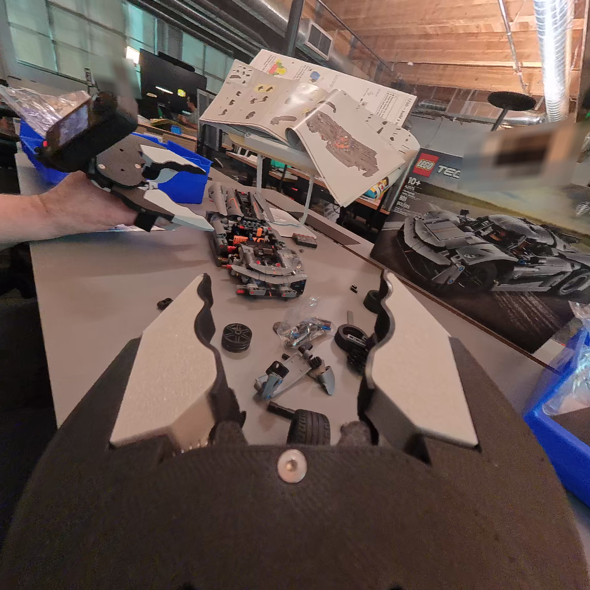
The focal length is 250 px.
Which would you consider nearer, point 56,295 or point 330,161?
point 56,295

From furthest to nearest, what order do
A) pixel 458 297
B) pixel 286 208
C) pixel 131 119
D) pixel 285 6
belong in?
pixel 285 6 > pixel 286 208 > pixel 458 297 > pixel 131 119

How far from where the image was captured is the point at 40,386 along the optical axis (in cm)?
30.7

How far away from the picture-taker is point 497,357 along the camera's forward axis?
40.1 cm

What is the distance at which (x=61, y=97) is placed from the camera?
522 mm

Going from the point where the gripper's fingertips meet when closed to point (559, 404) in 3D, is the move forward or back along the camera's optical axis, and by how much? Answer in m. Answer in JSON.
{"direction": "forward", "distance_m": 0.100}

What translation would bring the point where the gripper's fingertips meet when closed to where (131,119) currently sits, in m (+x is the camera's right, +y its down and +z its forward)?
(-0.163, -0.159, 0.093)

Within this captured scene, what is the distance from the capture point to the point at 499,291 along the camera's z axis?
46.5 cm

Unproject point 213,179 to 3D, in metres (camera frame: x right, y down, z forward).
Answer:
(-0.321, -0.455, 0.979)

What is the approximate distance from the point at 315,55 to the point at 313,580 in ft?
22.692

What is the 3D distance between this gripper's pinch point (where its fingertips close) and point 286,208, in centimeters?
76.8

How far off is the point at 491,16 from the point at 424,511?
5946 millimetres

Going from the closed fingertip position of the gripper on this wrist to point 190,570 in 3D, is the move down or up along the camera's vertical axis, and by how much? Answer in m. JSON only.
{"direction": "down", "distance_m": 0.057}

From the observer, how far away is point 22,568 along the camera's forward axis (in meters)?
0.040

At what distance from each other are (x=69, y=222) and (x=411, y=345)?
1.358ft

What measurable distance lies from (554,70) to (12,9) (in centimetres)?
862.4

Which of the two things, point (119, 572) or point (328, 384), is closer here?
point (119, 572)

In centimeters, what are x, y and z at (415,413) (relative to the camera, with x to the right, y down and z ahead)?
(3.1, 3.0, 6.3)

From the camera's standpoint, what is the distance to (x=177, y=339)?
0.084 metres

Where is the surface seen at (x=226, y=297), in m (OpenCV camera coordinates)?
(-0.091, 0.003, 0.330)

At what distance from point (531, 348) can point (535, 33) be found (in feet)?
18.017

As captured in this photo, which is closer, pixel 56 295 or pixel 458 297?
pixel 56 295

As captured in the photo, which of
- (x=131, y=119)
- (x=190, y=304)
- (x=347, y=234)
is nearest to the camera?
(x=190, y=304)

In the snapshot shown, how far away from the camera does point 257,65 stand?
2.167 ft

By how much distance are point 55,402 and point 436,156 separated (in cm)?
67.5

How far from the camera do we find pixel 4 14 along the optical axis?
13.923ft

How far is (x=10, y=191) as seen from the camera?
0.762 m
